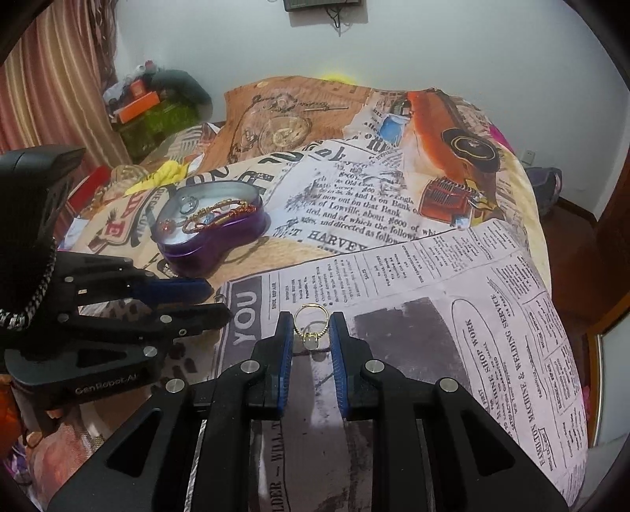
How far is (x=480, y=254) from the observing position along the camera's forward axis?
0.536 feet

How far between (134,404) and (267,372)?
0.333 ft

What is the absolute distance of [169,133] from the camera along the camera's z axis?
49.68 inches

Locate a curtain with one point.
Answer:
(50, 86)

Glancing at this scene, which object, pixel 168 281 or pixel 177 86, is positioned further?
pixel 177 86

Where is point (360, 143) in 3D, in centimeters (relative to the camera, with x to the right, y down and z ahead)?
(8.2, -17.9, 33.6)

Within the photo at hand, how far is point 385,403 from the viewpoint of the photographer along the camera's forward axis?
2.39 inches

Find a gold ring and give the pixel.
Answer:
[311,319]

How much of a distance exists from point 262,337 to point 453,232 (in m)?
0.176

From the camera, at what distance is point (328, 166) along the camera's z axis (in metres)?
0.258

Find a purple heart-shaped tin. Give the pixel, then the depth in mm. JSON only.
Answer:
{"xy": [220, 244], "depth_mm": 191}

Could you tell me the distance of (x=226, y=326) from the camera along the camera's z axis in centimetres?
15.1

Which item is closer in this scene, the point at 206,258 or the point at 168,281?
the point at 168,281

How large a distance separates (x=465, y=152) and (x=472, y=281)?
419 mm

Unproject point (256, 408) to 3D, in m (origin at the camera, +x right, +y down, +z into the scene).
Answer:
(-0.016, 0.046, 0.065)

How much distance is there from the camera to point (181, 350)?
13.4 centimetres

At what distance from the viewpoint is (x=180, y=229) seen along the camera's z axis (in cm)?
18.6

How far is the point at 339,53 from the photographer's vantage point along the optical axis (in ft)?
3.080

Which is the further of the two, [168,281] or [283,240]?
[283,240]

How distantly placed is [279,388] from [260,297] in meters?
0.097

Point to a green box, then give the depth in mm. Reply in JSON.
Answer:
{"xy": [157, 123], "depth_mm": 1150}
